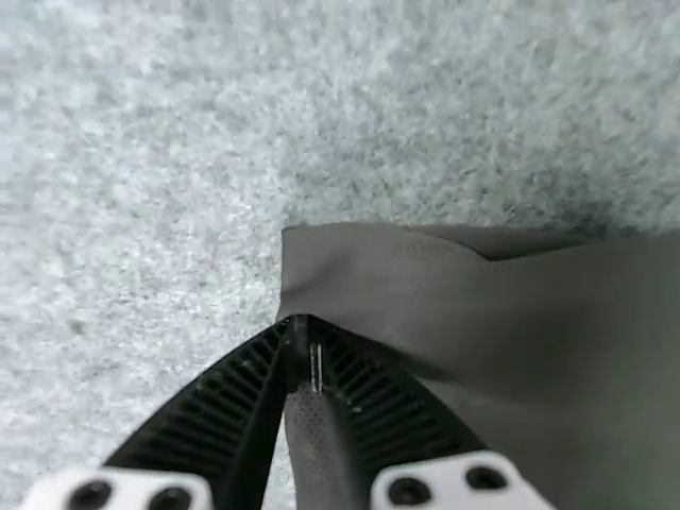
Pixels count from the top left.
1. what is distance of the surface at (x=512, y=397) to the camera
13.1 cm
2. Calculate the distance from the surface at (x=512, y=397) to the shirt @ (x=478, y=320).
2.8 cm
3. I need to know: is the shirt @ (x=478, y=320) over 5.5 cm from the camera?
yes
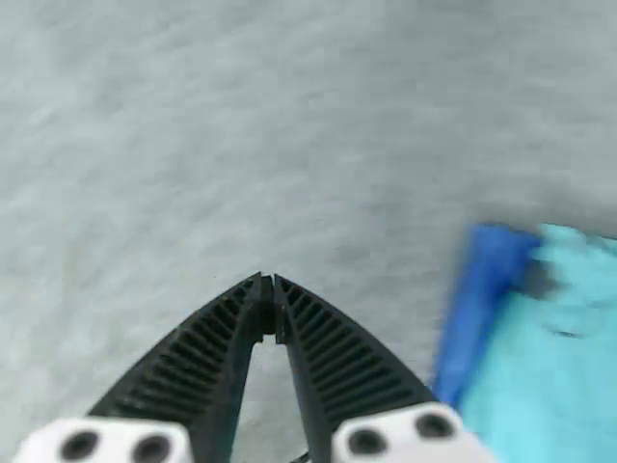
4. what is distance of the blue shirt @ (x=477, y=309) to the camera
24.9 cm
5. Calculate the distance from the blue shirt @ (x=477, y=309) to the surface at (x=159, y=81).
21.8 cm
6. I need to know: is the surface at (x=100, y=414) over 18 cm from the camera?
no
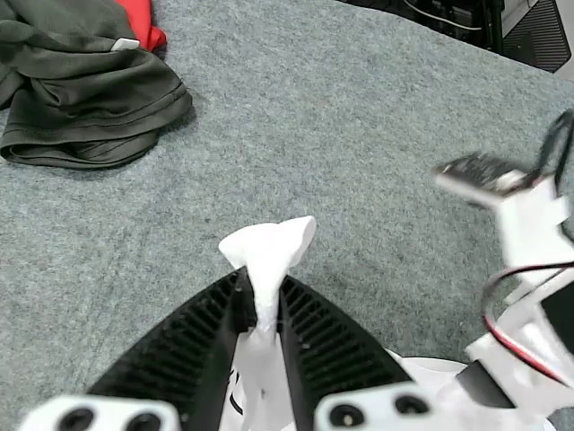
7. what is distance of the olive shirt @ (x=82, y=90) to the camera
27.9 cm
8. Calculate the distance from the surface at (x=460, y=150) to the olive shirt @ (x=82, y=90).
31.9 cm
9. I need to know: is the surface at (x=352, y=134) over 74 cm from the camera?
no
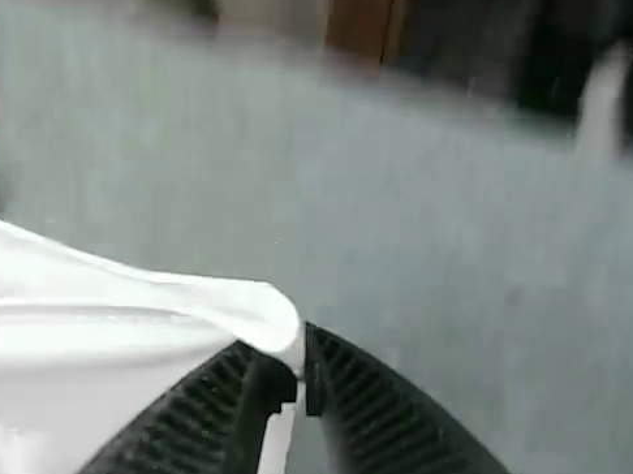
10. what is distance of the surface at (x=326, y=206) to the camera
44.1 cm
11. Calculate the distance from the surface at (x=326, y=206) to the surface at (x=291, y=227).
3.1 cm
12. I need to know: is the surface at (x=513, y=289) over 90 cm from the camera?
no
